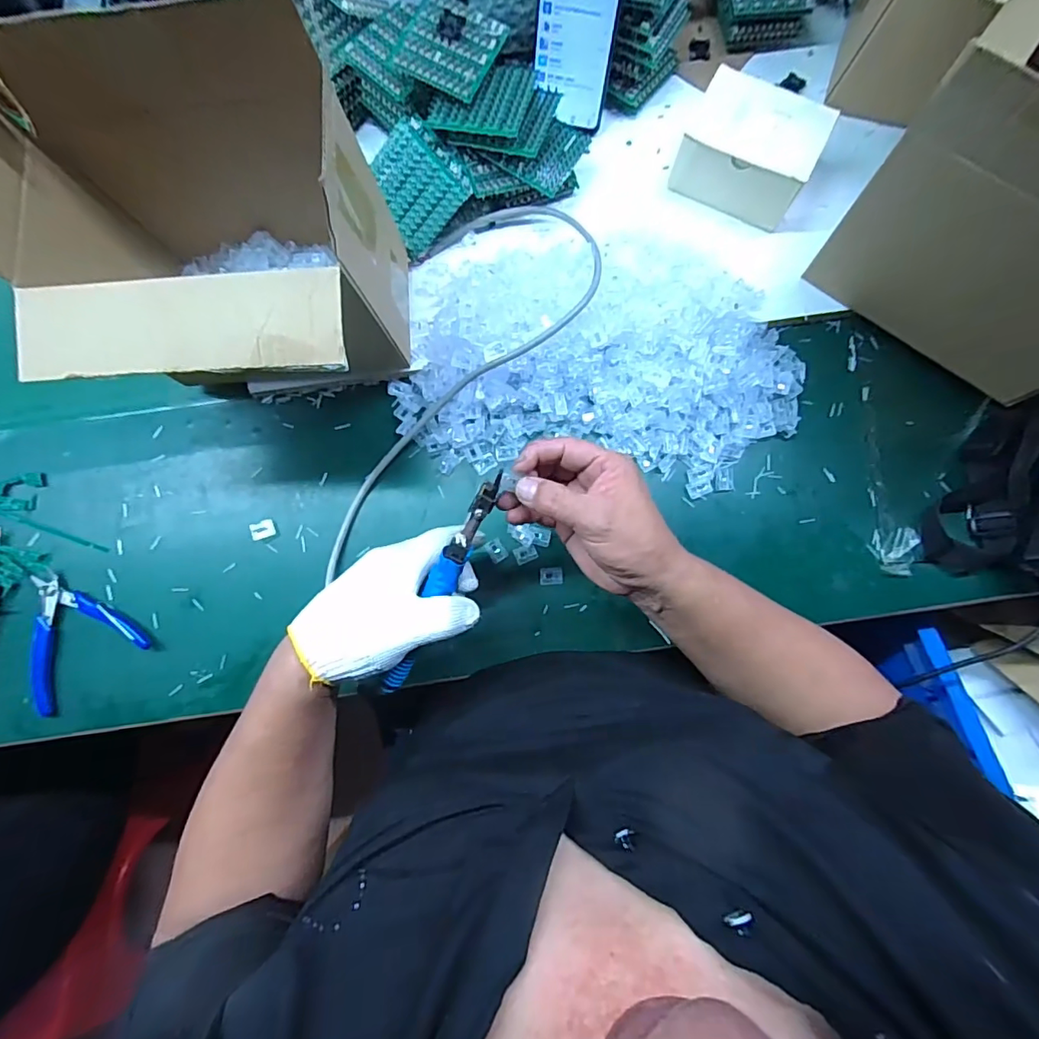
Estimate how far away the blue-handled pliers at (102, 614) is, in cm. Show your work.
Opposite edges: (55, 576), (55, 716)
Actual span parallel to the image plane ≈ 12.7 cm
Span in pixels = 716 − 576 = 140 px
Focal length ≈ 520 px
Depth = focal length × actual span ÷ span in pixels = 520 × 12.7 ÷ 140 = 47.2 cm
